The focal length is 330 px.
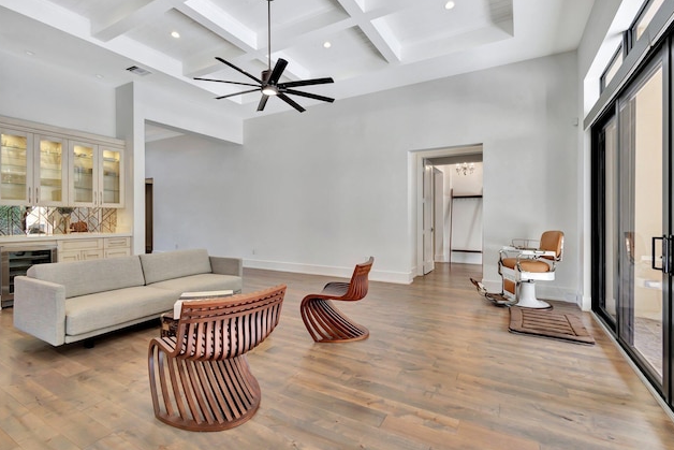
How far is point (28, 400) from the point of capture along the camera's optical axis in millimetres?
2127

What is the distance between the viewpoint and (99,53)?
4.67m

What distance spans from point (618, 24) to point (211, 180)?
797cm

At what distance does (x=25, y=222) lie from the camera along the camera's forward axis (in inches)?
198

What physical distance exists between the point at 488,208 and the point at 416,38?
281 cm

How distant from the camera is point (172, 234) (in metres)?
9.19

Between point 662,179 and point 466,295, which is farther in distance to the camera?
point 466,295

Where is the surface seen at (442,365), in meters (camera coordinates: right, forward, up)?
(0.85, 2.67, -1.13)

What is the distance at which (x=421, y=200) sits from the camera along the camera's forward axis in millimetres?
6566

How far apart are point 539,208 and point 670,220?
3078mm

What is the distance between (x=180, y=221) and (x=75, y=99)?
4.10m

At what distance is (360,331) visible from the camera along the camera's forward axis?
334 centimetres

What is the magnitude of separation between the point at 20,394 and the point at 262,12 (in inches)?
178

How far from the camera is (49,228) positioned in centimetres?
530

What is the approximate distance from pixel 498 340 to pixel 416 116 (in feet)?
13.2

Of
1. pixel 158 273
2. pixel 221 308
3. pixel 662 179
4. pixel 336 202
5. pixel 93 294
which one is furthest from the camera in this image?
pixel 336 202

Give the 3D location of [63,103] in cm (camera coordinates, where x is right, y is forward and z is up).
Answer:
(-436, 528, 193)

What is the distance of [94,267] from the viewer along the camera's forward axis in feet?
11.1

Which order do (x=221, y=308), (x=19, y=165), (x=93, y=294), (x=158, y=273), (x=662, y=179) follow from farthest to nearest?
(x=19, y=165)
(x=158, y=273)
(x=93, y=294)
(x=662, y=179)
(x=221, y=308)

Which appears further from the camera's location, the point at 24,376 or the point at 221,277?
the point at 221,277

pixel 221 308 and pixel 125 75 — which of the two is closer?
pixel 221 308

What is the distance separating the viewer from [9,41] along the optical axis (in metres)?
4.35

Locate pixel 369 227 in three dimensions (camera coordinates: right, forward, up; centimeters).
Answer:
(63, 639, -4)
